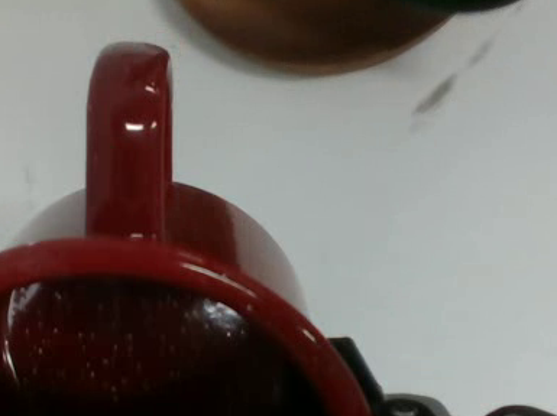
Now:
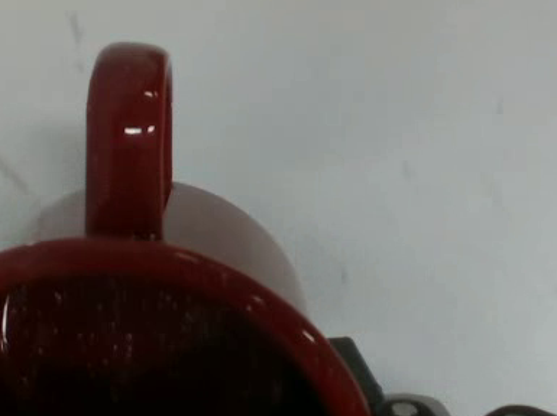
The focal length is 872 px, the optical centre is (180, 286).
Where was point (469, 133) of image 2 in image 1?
[298, 271]
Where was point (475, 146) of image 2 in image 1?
[301, 280]
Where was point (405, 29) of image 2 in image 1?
[258, 196]
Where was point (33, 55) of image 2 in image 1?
out of view
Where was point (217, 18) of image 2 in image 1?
hidden
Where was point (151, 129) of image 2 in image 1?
moved
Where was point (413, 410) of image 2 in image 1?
on the gripper
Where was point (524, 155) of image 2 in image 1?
[334, 289]
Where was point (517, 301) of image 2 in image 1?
hidden
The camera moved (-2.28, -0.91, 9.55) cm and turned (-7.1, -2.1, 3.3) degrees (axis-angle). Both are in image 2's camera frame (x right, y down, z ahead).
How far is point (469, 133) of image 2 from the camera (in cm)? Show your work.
Same point in image 1: (298, 271)
Lens distortion: small
With the camera's turn undone = (298, 271) rotated by (7.1, 2.1, -3.3) degrees = (328, 154)
Disparity in x = 328 − 469 = -141 px
Pixels from centre = 328 − 180 = 148 px
Depth = (focal length × move right − pixels from centre × move ahead) ÷ disparity = (872 × (-2.28) − 148 × 9.55) ÷ (-141) = (-1988.16 − 1413.4) ÷ (-141) = -3401.56 ÷ (-141) = 24.1 cm
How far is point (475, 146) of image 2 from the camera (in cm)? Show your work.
Same point in image 1: (301, 280)
Lens distortion: small
With the camera's turn undone = (301, 280) rotated by (7.1, 2.1, -3.3) degrees = (331, 163)
Disparity in x = 331 − 475 = -144 px
Pixels from centre = 331 − 180 = 151 px
Depth = (focal length × move right − pixels from centre × move ahead) ÷ disparity = (872 × (-2.28) − 151 × 9.55) ÷ (-144) = (-1988.16 − 1442.05) ÷ (-144) = -3430.21 ÷ (-144) = 23.8 cm
